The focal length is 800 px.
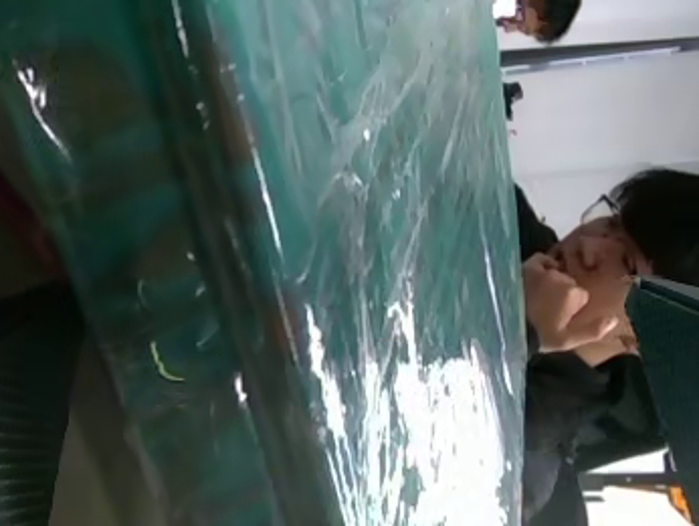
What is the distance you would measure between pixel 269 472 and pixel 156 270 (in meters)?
0.021

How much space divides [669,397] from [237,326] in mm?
60

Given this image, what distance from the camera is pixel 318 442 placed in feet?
0.234

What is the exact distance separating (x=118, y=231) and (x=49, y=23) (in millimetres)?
17

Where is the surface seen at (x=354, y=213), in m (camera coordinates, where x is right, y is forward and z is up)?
(0.000, 0.087, 0.005)

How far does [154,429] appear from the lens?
70 mm

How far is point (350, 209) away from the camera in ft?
0.282

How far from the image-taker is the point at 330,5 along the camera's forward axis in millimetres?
84

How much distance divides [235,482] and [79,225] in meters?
0.027

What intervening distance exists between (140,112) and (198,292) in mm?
15

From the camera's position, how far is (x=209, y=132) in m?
0.060

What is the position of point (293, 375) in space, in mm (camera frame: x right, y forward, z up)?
(-5, 68, -10)

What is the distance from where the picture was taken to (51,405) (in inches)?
3.25

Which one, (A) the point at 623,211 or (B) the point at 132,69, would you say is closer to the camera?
(B) the point at 132,69

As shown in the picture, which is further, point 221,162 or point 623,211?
point 623,211

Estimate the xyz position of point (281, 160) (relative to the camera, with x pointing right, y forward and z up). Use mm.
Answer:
(-6, 66, 9)

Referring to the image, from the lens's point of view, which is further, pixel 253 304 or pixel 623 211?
pixel 623 211

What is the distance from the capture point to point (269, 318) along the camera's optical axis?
66 mm

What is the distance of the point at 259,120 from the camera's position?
0.063 m

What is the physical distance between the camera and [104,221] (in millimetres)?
63
